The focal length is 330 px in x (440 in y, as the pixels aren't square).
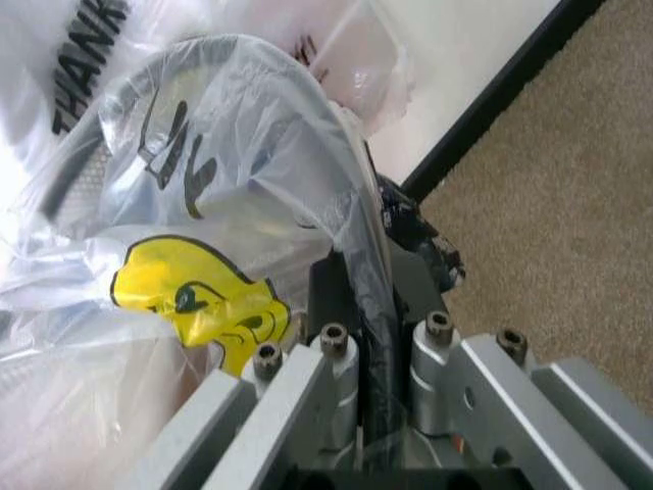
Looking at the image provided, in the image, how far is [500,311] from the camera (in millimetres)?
429

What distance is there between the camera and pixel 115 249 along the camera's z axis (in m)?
0.136

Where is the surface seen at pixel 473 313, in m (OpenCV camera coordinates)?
(0.205, 0.067, 0.449)

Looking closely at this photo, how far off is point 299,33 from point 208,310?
0.228 meters

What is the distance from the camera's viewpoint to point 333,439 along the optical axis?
9.1cm

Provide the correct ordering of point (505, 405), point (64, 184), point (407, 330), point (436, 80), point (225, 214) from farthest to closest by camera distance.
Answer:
point (436, 80) → point (64, 184) → point (225, 214) → point (407, 330) → point (505, 405)

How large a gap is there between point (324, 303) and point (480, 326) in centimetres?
40.2

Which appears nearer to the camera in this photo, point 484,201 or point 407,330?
point 407,330

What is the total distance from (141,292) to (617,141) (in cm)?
50.5

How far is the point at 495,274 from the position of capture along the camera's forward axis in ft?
1.457

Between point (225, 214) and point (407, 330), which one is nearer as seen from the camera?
point (407, 330)

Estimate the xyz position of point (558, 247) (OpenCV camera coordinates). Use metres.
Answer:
(0.289, -0.001, 0.403)

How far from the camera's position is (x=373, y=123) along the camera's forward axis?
35.5cm

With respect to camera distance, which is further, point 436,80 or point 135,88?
point 436,80

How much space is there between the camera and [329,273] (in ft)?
0.364

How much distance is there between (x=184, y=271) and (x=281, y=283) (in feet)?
0.126

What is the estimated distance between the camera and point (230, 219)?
0.417 feet

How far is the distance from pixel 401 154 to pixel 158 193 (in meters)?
0.407

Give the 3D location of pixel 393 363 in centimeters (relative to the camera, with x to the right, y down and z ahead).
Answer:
(2.0, 2.5, 9.7)

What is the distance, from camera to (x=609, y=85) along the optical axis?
407mm

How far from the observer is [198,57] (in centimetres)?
13.1

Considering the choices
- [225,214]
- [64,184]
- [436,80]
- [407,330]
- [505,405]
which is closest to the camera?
[505,405]

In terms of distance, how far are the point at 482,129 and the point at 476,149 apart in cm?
2.3
